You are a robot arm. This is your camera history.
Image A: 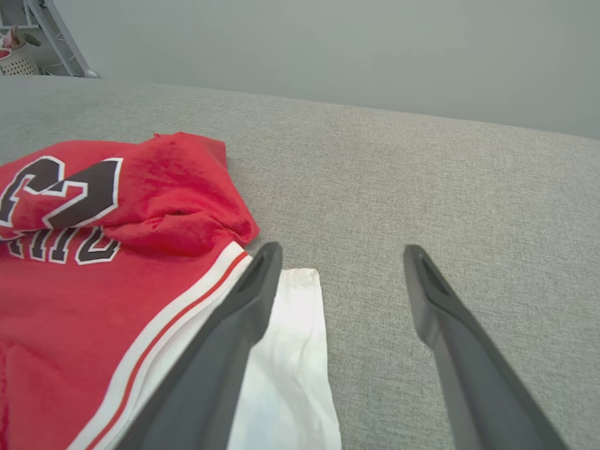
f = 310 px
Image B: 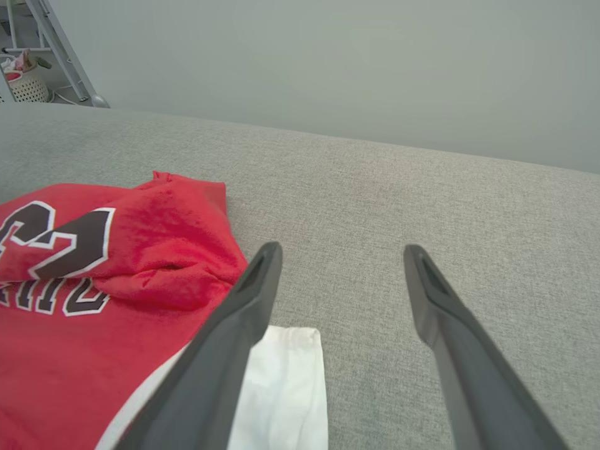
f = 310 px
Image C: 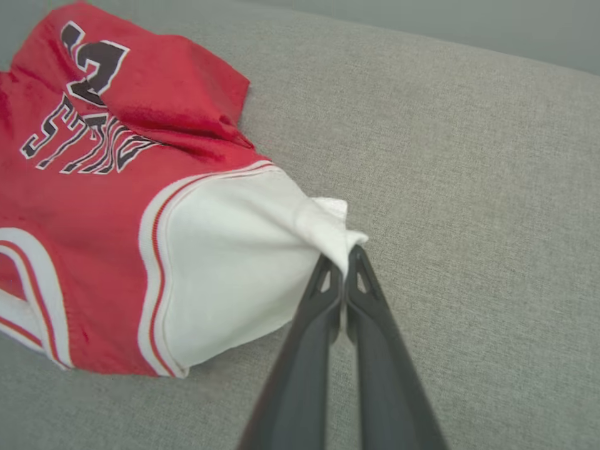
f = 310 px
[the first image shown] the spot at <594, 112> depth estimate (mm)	420
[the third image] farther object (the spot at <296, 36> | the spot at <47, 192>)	spot at <296, 36>
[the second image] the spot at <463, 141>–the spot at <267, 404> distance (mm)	502
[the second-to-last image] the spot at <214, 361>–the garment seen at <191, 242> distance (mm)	142
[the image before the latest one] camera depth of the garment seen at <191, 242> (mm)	198
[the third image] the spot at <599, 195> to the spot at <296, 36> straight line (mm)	311
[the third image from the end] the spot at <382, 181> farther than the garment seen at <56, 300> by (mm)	65
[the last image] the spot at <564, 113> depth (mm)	245
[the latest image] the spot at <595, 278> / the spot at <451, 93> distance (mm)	185
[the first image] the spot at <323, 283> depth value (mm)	200
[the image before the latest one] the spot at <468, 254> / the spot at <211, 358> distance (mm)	216
